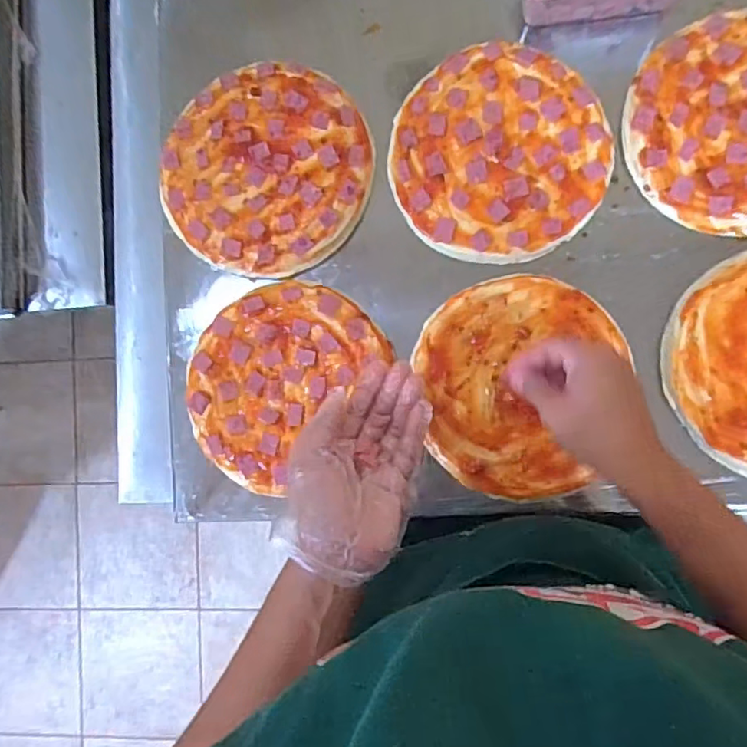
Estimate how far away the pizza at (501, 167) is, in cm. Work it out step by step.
Edges: (387, 155), (614, 155)
Physical size ≈ 20.9 cm
Size in the image = 614 - 387 = 227 px
Focal length ≈ 580 px
Distance = focal length · physical size / size in the image = 580 · 20.9 / 227 = 53.4 cm
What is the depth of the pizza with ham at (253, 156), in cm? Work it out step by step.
Edges: (267, 61), (267, 278)
Physical size ≈ 20.8 cm
Size in the image = 278 - 61 = 217 px
Distance = focal length · physical size / size in the image = 580 · 20.8 / 217 = 55.6 cm
